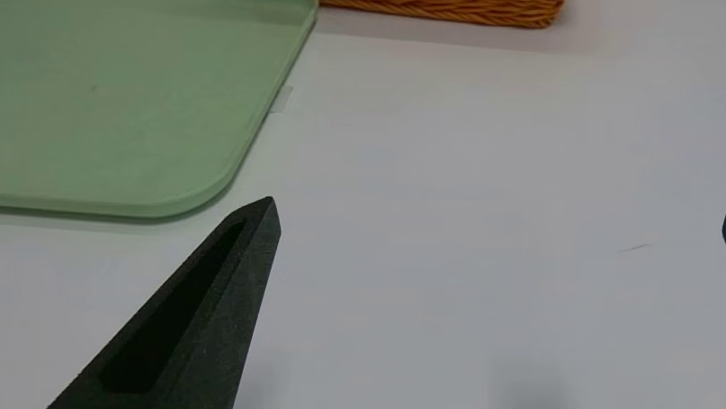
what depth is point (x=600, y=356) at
~8.3 inches.
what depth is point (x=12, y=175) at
~11.9 inches.
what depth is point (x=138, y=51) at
~15.8 inches.
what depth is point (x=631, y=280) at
~9.4 inches.
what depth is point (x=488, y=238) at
~10.4 inches.
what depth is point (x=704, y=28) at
~17.9 inches.
